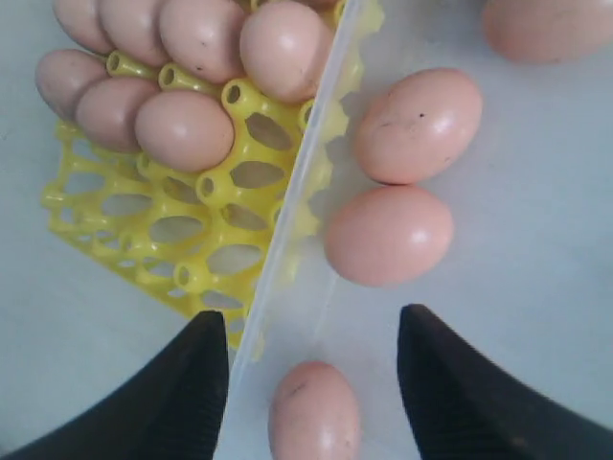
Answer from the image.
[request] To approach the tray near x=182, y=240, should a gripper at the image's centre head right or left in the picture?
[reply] left
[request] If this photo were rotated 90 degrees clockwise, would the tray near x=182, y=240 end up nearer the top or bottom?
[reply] top
